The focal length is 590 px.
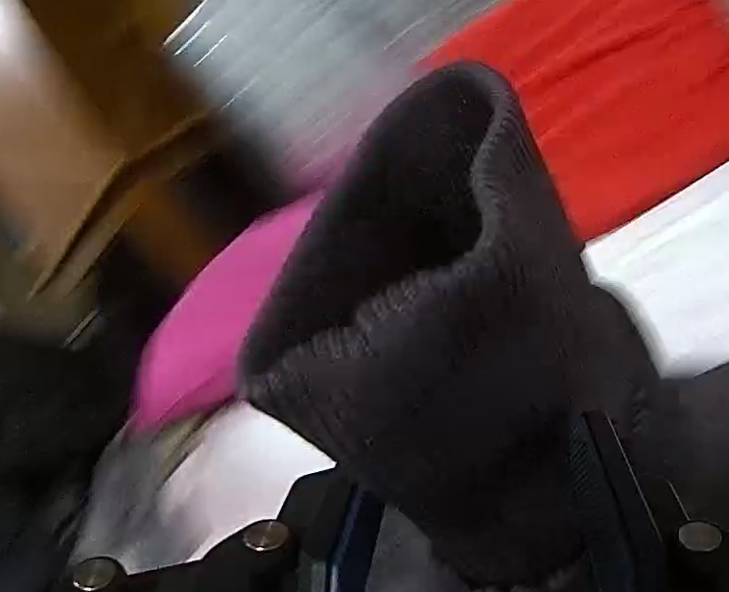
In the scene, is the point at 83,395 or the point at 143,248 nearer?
the point at 83,395

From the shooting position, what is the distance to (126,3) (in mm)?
1015

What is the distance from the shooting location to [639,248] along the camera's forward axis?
48.1cm

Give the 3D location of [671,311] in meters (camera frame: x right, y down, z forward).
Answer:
(0.217, 0.013, 0.381)

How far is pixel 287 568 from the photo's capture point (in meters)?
0.078

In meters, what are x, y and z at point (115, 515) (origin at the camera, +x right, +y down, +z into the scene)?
(-0.334, 0.283, 0.687)

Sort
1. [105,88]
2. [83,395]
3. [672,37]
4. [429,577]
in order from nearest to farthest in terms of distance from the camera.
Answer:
1. [429,577]
2. [672,37]
3. [83,395]
4. [105,88]

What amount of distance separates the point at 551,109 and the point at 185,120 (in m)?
0.659

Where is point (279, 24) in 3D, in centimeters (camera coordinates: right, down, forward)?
(-14.9, -42.4, 86.4)

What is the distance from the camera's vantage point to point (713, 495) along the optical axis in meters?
0.200

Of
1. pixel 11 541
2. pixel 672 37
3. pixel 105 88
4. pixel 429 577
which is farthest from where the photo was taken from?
pixel 105 88

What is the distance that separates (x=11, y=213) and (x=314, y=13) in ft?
2.492

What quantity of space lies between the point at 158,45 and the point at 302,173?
0.404 m

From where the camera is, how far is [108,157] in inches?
35.23

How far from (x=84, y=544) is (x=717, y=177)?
2.792 ft

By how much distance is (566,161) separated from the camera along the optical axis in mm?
628

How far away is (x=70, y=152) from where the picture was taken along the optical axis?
92.0 cm

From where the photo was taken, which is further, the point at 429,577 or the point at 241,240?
the point at 241,240

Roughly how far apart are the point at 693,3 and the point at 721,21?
0.042 meters

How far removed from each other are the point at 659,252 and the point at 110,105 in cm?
88.4

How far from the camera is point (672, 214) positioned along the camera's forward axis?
48.1 centimetres

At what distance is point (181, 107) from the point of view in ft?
3.330

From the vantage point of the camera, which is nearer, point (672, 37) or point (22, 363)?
point (672, 37)
